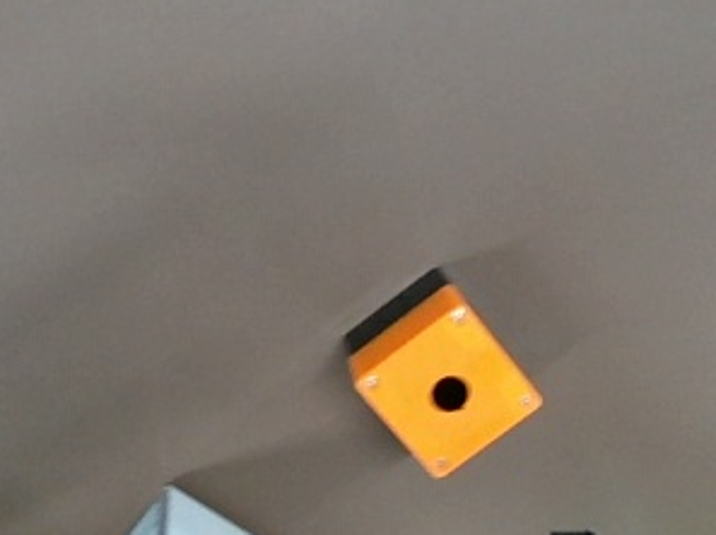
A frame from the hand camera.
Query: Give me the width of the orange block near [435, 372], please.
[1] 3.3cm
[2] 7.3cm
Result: [2]
